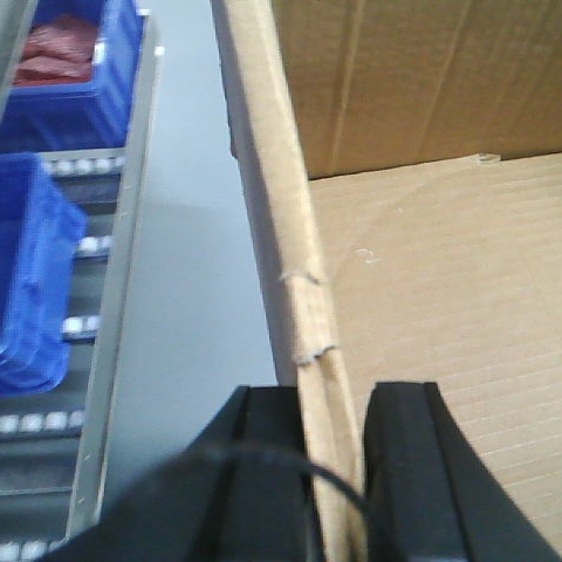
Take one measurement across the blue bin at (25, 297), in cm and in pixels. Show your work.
Physical size: about 34.1 cm
Edge pixels: (25, 155), (25, 392)
Size in the image = 392 - 155 = 237 px
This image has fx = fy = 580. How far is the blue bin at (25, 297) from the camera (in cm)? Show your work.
Depth = focal length * physical size / size in the image = 580 * 34.1 / 237 = 83.5 cm
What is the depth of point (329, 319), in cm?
10.2
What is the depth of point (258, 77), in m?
0.120
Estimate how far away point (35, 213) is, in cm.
84.0
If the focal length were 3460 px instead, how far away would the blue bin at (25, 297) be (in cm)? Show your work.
Depth = focal length * physical size / size in the image = 3460 * 34.1 / 237 = 497.8 cm
